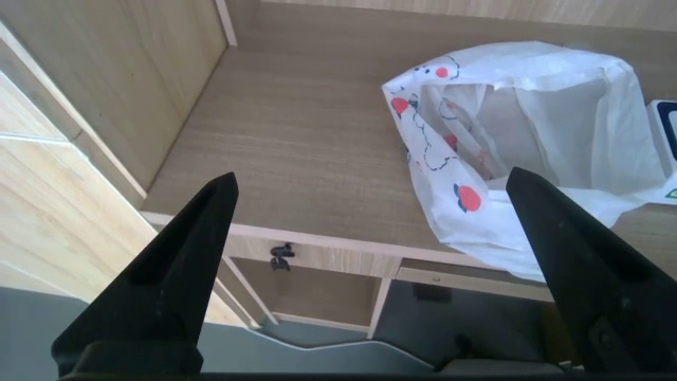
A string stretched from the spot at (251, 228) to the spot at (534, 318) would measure 99.5 cm.
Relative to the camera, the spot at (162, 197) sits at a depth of 41.7 cm.
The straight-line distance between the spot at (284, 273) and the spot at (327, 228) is 62.4 cm.
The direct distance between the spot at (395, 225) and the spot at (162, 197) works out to 28.0 cm.
